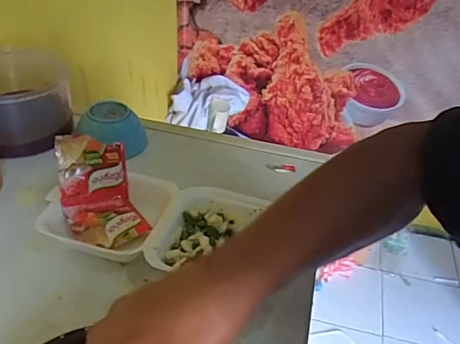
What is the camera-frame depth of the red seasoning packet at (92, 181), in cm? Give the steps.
Edge pixels: (69, 135), (69, 217)
Actual span across the view ≈ 9.4 cm
Apparent span = 217 - 135 = 82 px
Focal length ≈ 460 px
Distance = focal length * actual span / apparent span = 460 * 9.4 / 82 = 52.7 cm
